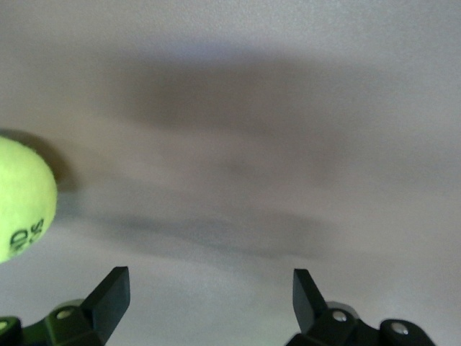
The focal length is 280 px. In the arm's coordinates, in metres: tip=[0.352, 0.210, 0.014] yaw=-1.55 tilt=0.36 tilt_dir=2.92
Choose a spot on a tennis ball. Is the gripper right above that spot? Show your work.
Tennis ball: at (27, 184)
Where the gripper would land: (219, 245)
Offset right in the picture ~ -0.095 m
Offset up in the picture ~ 0.058 m
Picture right, in the arm's axes = (cos(yaw), sin(yaw)) = (cos(-1.55), sin(-1.55)) = (0.021, -1.000)
Picture up, in the arm's axes = (-sin(yaw), cos(yaw)) = (1.000, 0.021)
Move = offset right * picture right + offset up * picture up = -0.095 * (0.021, -1.000) + 0.058 * (1.000, 0.021) = (0.056, 0.096) m
New position = tip + move = (0.352, 0.210) + (0.056, 0.096) = (0.408, 0.306) m
Distance to move = sqrt(0.056**2 + 0.096**2) = 0.111 m
Lined up (within 0.02 m)? 0.111 >= 0.02, so no
